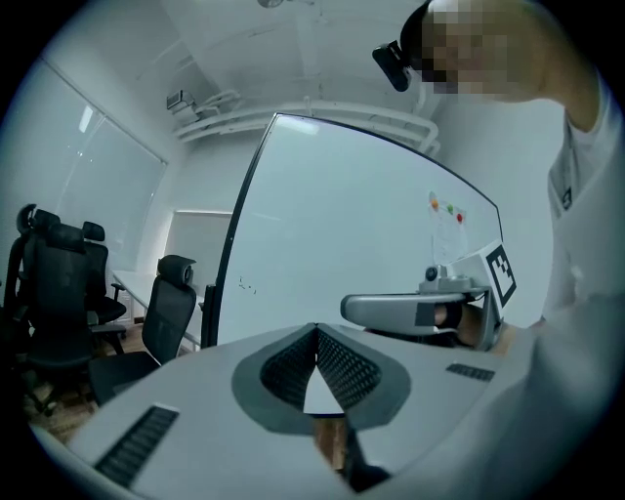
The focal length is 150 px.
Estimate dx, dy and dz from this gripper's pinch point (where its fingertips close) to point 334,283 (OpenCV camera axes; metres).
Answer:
(0.040, 0.023, 0.216)

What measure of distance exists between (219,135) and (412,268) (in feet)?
9.388

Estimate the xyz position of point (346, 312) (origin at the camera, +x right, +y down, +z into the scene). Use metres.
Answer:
(0.027, 0.052, 0.114)

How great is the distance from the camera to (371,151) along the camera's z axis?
0.392 meters

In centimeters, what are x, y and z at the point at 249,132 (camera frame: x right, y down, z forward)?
(-90.2, -167.4, 167.0)

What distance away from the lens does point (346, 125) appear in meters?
0.397

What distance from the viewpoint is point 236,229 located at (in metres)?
0.319

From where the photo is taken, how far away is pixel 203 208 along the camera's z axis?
1.621m

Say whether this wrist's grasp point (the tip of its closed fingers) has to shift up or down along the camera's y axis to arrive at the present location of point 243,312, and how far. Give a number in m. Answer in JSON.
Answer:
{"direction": "down", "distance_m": 0.085}

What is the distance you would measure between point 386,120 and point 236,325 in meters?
2.155

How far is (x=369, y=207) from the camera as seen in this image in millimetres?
362

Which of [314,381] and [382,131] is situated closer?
[314,381]

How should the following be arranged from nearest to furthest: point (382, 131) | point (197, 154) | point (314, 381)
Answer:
point (314, 381) → point (382, 131) → point (197, 154)

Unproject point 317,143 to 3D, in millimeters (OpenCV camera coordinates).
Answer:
(14, -315, 378)

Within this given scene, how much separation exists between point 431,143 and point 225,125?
239.0 centimetres

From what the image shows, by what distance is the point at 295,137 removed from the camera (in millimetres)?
375

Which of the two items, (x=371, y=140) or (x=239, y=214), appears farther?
(x=371, y=140)

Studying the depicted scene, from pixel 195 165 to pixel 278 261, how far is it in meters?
2.534

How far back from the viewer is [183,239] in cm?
159.1

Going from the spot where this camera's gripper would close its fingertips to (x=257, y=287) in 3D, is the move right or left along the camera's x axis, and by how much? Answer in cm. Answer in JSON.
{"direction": "left", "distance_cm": 13.1}

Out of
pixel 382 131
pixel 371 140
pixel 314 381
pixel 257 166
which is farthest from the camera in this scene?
pixel 382 131

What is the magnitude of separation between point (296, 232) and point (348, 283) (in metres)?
0.167

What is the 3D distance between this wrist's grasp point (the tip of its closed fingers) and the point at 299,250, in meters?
0.230

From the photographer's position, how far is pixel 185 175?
5.553ft

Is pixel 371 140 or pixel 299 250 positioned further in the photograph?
pixel 371 140

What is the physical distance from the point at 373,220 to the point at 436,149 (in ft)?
5.827

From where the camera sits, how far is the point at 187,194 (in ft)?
5.440
